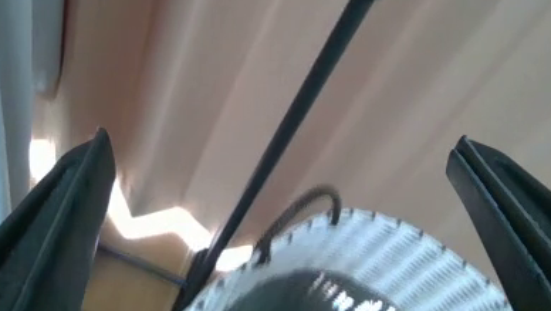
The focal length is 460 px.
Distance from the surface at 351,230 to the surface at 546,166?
34.1cm

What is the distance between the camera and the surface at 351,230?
63.7cm

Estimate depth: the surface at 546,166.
73.5cm

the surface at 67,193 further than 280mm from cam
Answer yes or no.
no

